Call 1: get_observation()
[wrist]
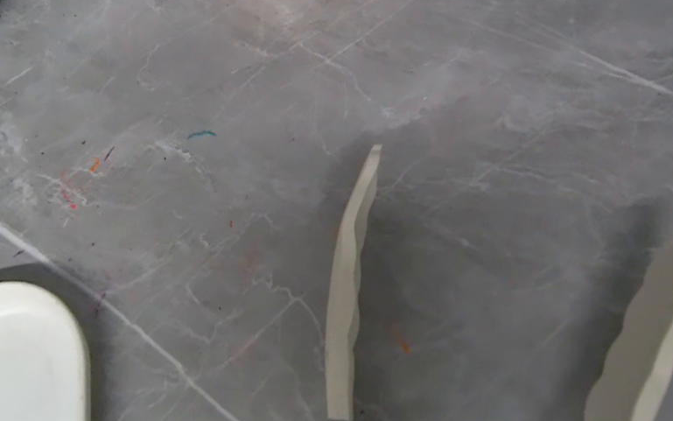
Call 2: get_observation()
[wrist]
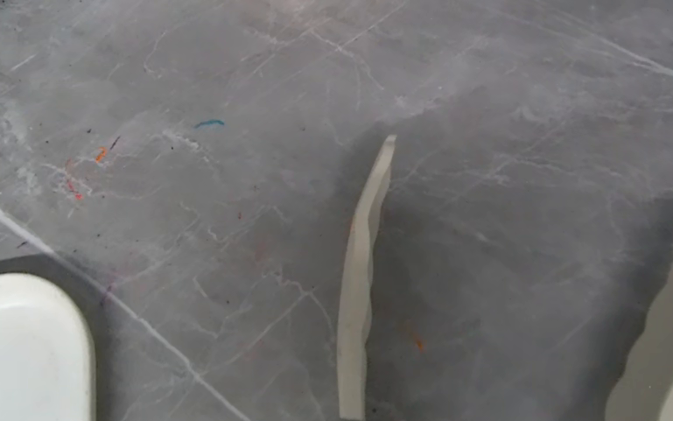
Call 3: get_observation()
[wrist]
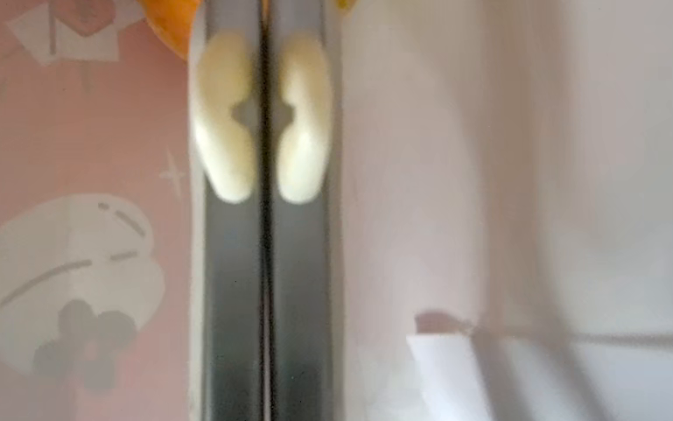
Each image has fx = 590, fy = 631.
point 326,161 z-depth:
3 inches
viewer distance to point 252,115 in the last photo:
3 inches
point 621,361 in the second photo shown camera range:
8 inches
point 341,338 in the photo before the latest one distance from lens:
8 inches
